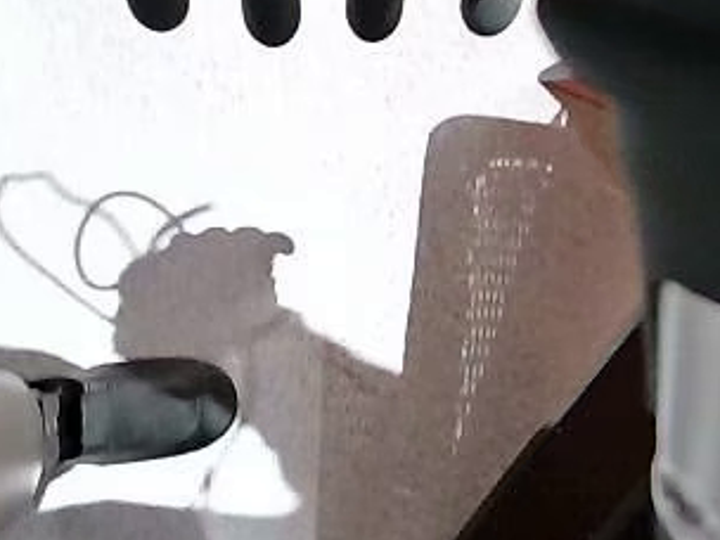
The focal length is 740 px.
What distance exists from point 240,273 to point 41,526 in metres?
0.222

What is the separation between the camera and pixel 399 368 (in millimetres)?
560

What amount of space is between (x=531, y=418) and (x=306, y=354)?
6.83 inches

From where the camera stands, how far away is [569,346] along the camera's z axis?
1.916 ft

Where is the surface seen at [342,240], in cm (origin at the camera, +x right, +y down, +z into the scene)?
(-1.4, -2.3, 56.4)

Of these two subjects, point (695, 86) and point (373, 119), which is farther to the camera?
point (373, 119)

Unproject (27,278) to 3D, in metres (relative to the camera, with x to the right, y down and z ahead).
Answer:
(-0.238, 0.006, 0.511)

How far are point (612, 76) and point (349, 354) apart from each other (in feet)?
1.626

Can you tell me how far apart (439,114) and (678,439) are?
52.3cm

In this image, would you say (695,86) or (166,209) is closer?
(695,86)

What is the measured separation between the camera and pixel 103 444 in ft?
1.589

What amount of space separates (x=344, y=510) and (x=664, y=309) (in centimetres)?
49.4

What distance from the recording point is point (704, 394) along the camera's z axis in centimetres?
8.2

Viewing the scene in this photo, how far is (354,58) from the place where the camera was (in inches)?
22.92

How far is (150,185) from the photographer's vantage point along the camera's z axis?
53.7cm

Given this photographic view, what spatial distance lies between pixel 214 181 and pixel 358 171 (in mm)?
112

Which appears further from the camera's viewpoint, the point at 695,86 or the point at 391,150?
the point at 391,150

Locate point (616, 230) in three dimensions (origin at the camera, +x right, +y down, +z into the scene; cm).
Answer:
(20.0, -3.2, 60.7)

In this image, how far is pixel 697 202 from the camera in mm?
69

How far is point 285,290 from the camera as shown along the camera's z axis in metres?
0.552

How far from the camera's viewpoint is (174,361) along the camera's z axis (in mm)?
522
